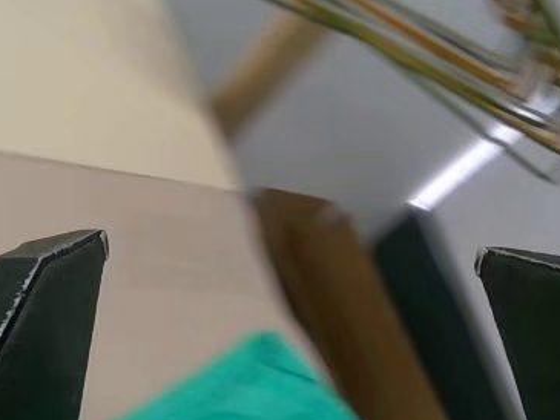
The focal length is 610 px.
Query: Distance from the surface at (68, 416) to the surface at (60, 380)?
Result: 0.6 centimetres
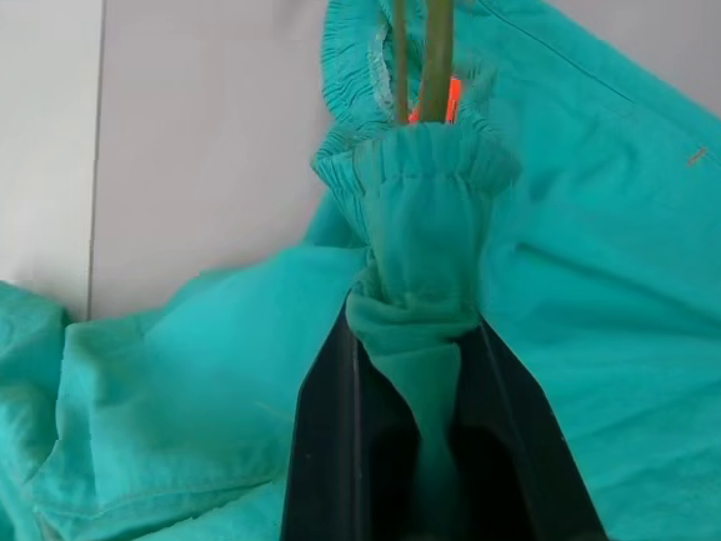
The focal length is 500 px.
Query: Distance from the surface at (284, 13) to the surface at (615, 51)?
(1) 11.3 centimetres
(2) 41.7 centimetres
(3) 17.5 centimetres
(4) 27.0 centimetres
Result: 3
